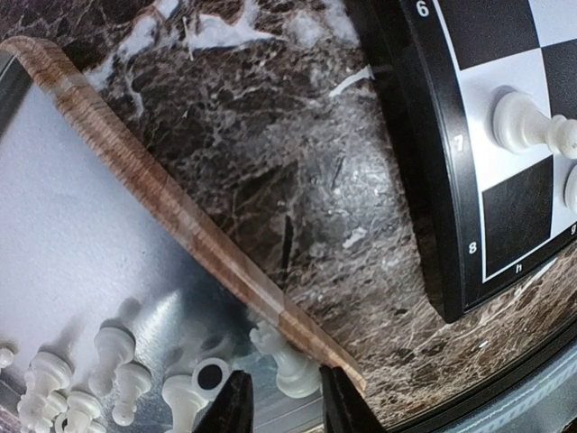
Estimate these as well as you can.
1. What depth would a depth sensor at the camera report for the spot at pixel (171, 59)?
From the viewpoint of this photo, the spot at pixel (171, 59) is 6.5 centimeters away.
2. Where along the depth axis is the spot at pixel (207, 255), counting from the camera?
The spot at pixel (207, 255) is at a depth of 7.3 centimeters.
3. Straight-line distance, the spot at pixel (171, 59) to the spot at pixel (425, 379)?
The straight-line distance between the spot at pixel (171, 59) and the spot at pixel (425, 379) is 16.7 centimeters.
